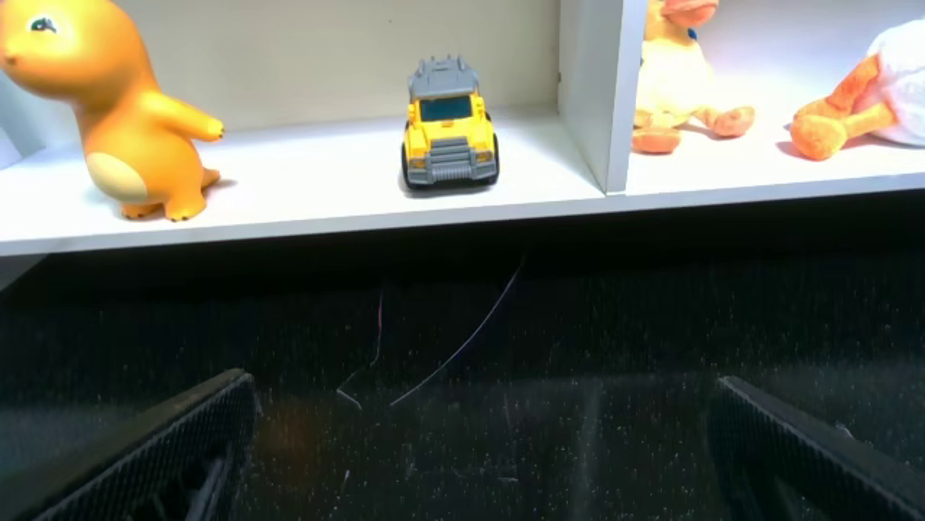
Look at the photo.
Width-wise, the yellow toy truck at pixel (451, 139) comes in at 5.0 cm.
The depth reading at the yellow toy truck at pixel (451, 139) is 26.6 cm.
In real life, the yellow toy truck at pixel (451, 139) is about 7.3 cm long.
